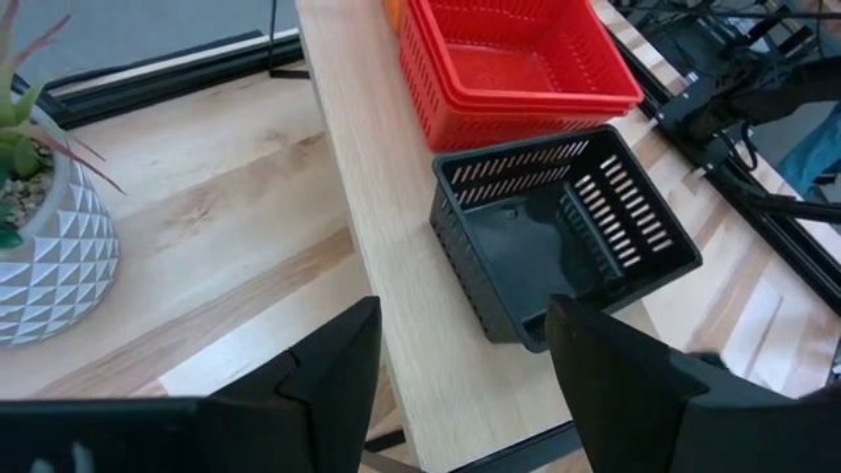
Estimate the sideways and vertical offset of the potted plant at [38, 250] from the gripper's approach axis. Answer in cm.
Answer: left by 21.7 and down by 2.6
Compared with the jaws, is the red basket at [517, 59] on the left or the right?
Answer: right
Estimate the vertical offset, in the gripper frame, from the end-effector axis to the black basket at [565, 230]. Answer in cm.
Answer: down by 4.4
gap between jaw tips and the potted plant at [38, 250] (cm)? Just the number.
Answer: 24.5
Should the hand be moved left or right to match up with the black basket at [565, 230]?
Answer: right
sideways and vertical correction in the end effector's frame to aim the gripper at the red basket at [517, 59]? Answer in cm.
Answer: right by 6.8 and up by 7.7
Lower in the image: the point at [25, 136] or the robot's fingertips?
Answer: The robot's fingertips
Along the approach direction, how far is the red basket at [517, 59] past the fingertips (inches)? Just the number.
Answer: 11.8
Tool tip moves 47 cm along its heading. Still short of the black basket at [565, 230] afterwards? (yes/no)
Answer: No
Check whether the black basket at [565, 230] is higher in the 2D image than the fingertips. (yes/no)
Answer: Yes
